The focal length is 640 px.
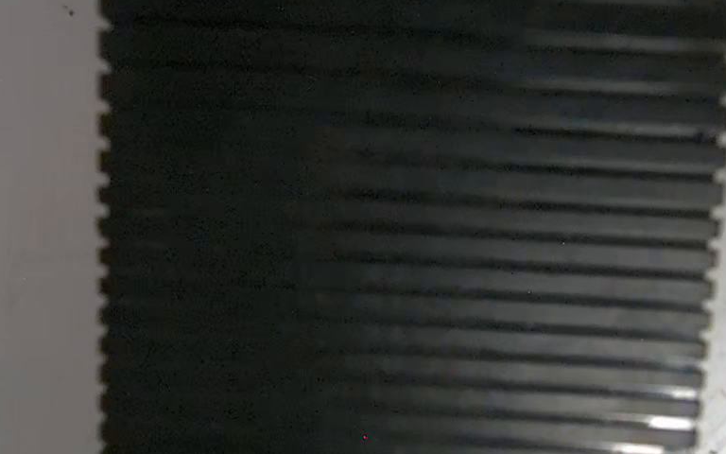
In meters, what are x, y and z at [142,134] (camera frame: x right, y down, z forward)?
(-0.023, -0.009, 0.067)

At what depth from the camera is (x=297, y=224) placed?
6.6 cm

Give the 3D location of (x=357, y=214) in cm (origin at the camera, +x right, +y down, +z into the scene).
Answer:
(-0.1, -0.1, 6.6)

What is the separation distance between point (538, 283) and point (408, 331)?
0.014m

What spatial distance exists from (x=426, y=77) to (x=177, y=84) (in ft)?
0.083

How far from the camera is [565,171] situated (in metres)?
0.066

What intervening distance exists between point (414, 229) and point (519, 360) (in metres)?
0.017

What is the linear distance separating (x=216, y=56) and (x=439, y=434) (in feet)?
0.142

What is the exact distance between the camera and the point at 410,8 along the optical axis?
66 mm

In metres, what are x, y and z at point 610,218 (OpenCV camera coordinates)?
(0.025, -0.001, 0.065)

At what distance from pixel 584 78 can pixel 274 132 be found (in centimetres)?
3.2

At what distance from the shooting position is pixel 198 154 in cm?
6.7

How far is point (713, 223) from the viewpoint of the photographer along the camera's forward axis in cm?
6.5

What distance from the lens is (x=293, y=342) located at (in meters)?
0.067

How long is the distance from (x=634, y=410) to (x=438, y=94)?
3.7cm

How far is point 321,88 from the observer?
0.217 ft

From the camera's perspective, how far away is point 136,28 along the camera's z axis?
6.7cm

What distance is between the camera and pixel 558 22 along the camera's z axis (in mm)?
65
